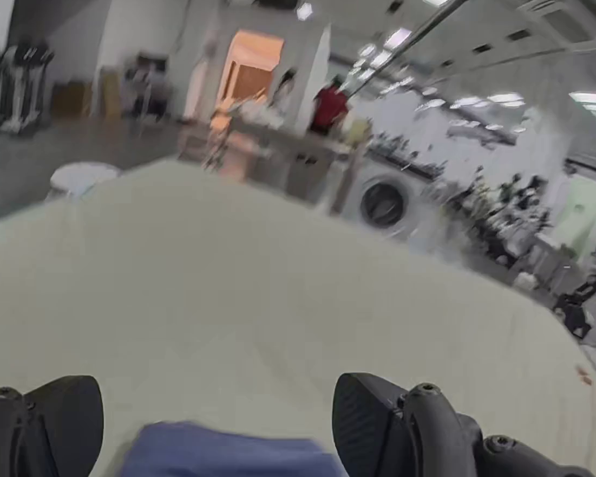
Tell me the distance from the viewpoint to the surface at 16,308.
roughly 0.278 m

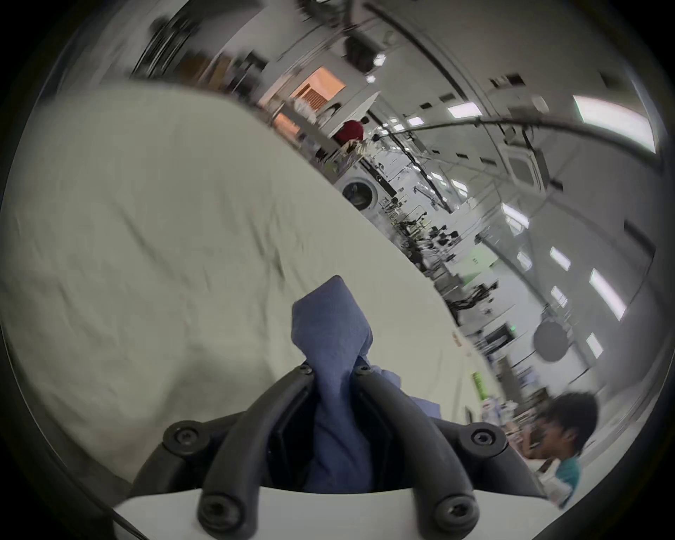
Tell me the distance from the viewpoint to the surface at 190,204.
roughly 0.224 m

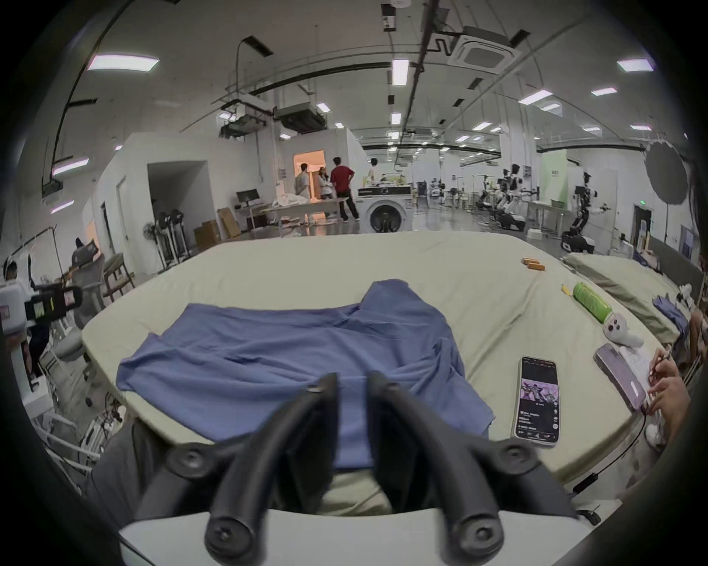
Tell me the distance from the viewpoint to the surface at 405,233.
roughly 1.106 m

